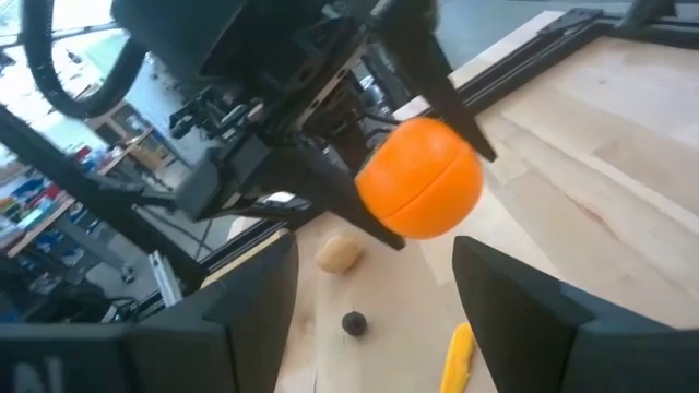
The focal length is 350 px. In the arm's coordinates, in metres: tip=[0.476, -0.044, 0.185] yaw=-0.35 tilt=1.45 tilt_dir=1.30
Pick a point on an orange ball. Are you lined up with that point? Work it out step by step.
Orange ball: pixel (418, 181)
Going straight down, the gripper lands: below the picture
Offset right in the picture ≈ 0.017 m
Offset up in the picture ≈ 0.044 m
Picture right, in the arm's axes = (cos(yaw), sin(yaw)) = (cos(-0.35), sin(-0.35)) = (0.939, -0.343)
Picture up, in the arm's axes = (-sin(yaw), cos(yaw)) = (0.343, 0.939)
Move = offset right × picture right + offset up × picture up = 0.017 × (0.939, -0.343) + 0.044 × (0.343, 0.939) = (0.031, 0.035) m
Goal = tip + move = (0.476, -0.044) + (0.031, 0.035) = (0.507, -0.009) m
Distance to move = √(0.031² + 0.035²) = 0.047 m
Lined up (within 0.02 m)? 0.047 ≥ 0.02, so no
